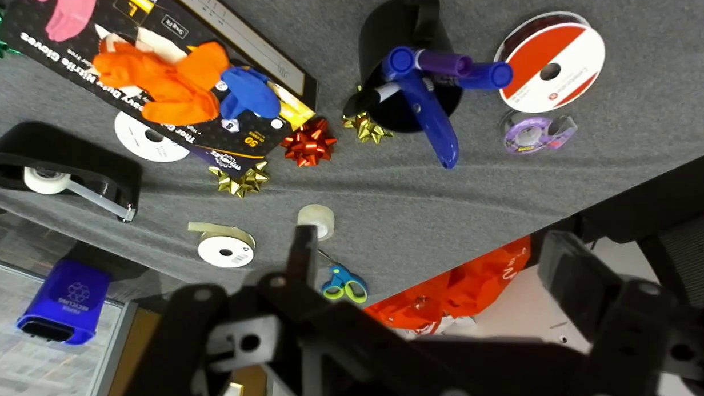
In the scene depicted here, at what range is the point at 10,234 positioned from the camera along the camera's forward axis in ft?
6.048

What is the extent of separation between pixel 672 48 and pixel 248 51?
433mm

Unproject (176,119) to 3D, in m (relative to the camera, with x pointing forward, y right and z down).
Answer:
(0.401, -0.167, -0.075)

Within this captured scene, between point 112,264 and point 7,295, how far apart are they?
545 millimetres

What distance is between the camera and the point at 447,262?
0.731 metres

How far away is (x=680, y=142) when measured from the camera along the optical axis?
533mm

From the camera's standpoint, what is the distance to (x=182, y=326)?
3.74 inches

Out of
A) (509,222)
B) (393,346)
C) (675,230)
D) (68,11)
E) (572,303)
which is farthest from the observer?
(675,230)

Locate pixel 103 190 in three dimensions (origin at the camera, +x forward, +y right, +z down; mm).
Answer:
(496, -292, -9)

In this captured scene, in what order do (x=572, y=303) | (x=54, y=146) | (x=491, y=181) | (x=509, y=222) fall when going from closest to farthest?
1. (x=572, y=303)
2. (x=54, y=146)
3. (x=491, y=181)
4. (x=509, y=222)

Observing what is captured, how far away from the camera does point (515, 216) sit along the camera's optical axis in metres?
0.638

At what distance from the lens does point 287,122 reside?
42.4 centimetres

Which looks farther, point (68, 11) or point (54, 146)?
point (54, 146)

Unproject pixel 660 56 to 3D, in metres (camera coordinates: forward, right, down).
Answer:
(0.445, 0.328, -0.151)

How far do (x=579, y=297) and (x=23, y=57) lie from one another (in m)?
0.527

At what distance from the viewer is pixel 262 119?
41.5cm

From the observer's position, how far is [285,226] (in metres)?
0.642

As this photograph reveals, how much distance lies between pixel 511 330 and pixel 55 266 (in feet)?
6.766

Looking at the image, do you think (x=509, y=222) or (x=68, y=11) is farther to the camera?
(x=509, y=222)

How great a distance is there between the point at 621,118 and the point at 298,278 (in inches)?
20.77

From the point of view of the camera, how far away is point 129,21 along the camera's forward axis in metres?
0.340

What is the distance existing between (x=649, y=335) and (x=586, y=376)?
2.6 cm
